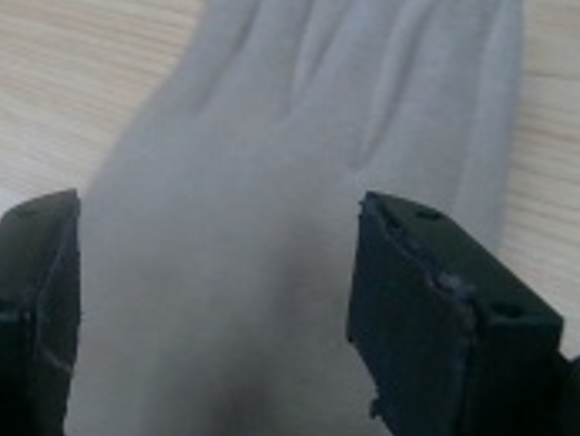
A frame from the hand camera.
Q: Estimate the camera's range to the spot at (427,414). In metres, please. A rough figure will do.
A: 0.08 metres
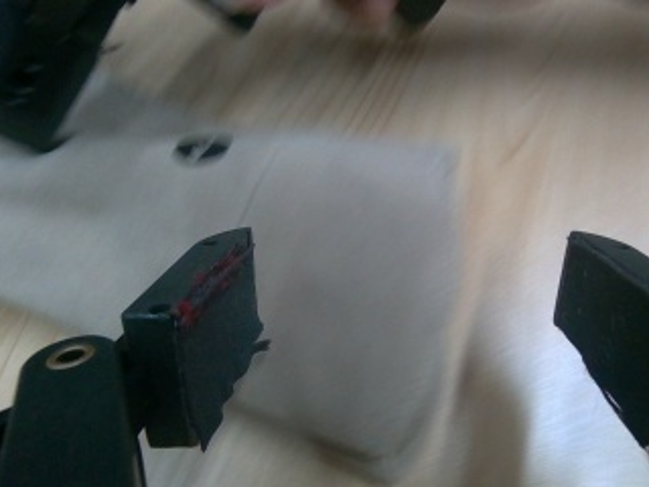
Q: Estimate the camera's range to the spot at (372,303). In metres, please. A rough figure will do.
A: 0.13 metres
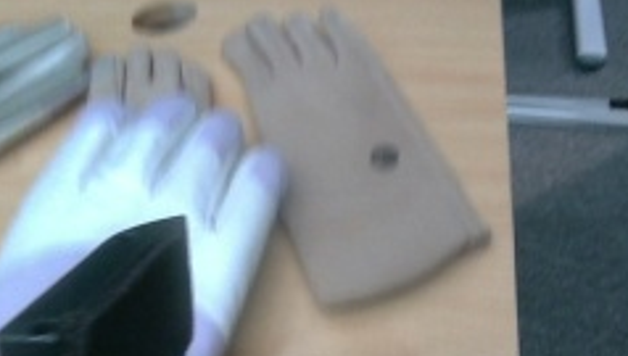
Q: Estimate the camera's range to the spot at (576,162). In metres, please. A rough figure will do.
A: 1.13 metres
